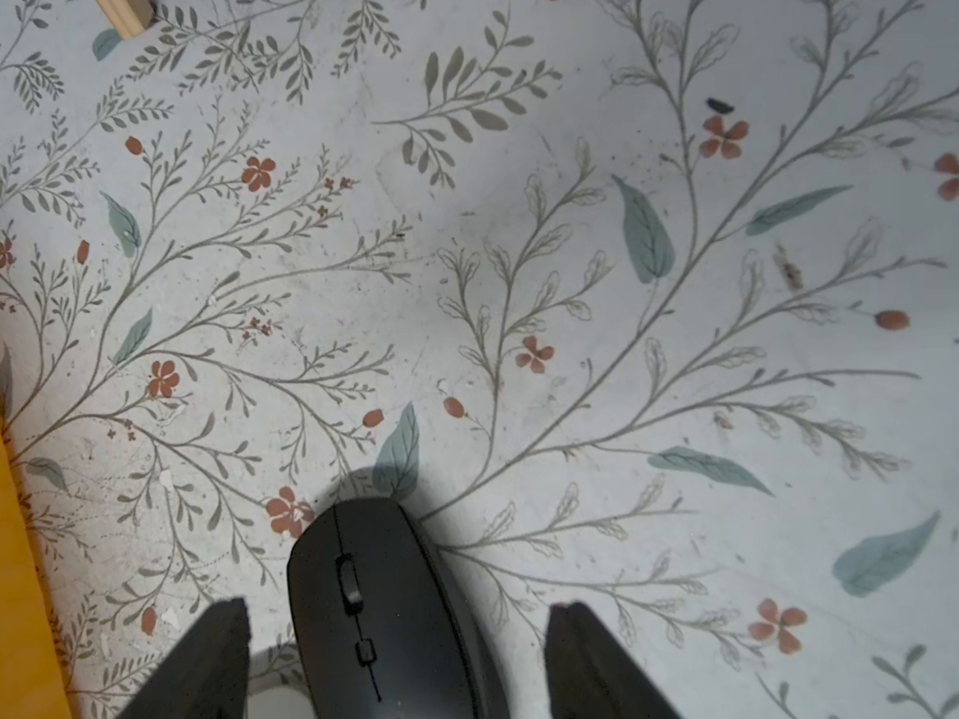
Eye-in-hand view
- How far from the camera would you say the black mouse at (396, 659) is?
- Approx. 0.180 m
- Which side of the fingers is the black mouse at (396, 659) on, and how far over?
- Left by 0.003 m
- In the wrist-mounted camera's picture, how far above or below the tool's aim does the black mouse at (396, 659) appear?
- Down by 0.086 m
